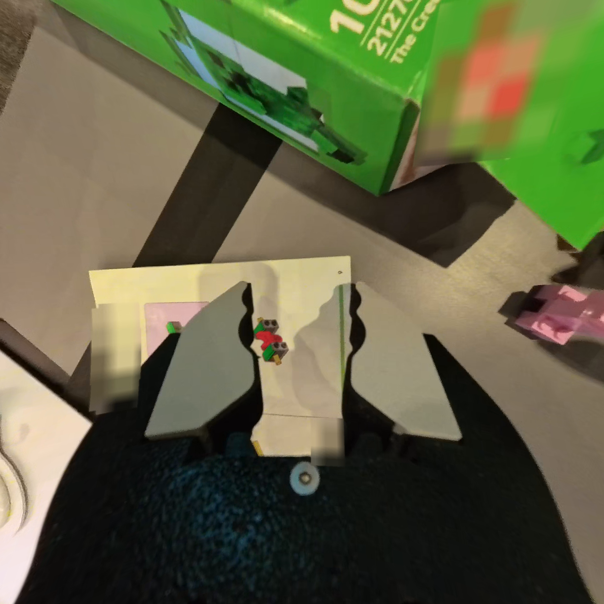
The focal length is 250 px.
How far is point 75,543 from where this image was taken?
1.75 inches

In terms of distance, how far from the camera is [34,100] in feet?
0.59

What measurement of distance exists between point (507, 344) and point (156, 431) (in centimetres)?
16.5

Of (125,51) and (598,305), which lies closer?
(598,305)

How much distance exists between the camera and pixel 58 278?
0.19m

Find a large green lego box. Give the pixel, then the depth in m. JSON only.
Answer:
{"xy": [294, 81], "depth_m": 0.088}

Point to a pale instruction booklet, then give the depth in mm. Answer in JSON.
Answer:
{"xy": [310, 385], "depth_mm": 156}

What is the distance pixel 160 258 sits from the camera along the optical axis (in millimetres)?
171

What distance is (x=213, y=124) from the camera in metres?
0.16

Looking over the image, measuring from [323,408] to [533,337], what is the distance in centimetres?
12.1

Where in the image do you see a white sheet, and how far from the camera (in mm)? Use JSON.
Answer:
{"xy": [29, 441], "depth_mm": 198}

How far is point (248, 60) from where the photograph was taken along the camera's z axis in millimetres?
92

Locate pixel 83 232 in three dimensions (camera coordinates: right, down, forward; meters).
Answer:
(-0.155, -0.049, 0.180)

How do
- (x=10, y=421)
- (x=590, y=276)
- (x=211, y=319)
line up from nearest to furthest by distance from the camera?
(x=211, y=319)
(x=590, y=276)
(x=10, y=421)

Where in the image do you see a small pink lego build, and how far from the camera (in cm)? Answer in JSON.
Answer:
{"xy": [555, 317], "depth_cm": 11.6}

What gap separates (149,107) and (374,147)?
15.9 centimetres

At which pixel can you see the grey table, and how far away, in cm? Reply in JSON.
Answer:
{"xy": [81, 163], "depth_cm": 17.6}

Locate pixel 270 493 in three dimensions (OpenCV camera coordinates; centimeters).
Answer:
(-0.6, 3.6, 4.7)

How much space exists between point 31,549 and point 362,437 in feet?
1.06

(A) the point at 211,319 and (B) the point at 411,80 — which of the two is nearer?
(B) the point at 411,80

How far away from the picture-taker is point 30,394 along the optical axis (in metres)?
0.19

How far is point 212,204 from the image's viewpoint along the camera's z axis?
0.16m
